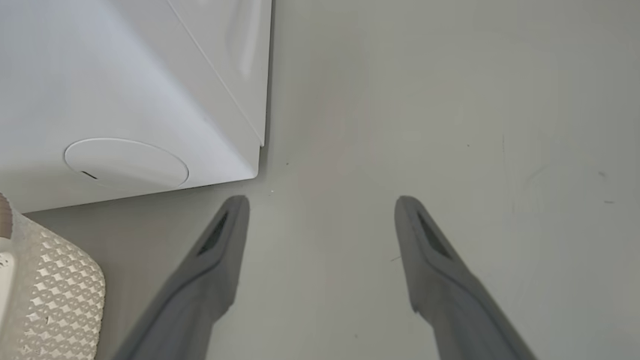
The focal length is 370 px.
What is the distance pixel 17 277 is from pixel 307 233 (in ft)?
0.741

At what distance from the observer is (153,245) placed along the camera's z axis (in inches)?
15.10

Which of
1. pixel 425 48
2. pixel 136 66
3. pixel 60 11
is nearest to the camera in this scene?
pixel 60 11

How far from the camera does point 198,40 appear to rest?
26.3 centimetres

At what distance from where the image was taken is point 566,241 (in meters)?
0.285

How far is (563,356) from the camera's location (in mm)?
258

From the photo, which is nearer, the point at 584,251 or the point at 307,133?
the point at 584,251

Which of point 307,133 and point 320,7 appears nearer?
point 307,133

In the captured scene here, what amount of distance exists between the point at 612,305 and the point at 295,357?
9.13 inches

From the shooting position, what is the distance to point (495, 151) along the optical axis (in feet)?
1.076

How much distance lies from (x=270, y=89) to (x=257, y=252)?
0.192 meters

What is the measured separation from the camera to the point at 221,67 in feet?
0.977

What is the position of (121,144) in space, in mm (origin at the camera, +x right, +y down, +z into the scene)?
(-164, -29, 298)

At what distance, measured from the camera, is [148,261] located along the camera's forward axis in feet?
1.234

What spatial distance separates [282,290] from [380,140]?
0.166 meters

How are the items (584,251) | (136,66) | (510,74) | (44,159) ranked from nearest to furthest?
(136,66)
(584,251)
(44,159)
(510,74)

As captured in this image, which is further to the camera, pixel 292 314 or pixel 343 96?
pixel 343 96

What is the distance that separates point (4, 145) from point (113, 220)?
142 millimetres

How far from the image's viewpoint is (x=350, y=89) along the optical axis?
0.398 m

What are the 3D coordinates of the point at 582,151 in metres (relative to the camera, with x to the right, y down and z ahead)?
(0.220, -0.024, 0.309)

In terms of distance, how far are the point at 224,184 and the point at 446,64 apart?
0.265m

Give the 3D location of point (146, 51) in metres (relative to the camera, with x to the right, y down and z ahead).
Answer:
(-0.101, -0.075, 0.207)

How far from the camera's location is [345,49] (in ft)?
1.392
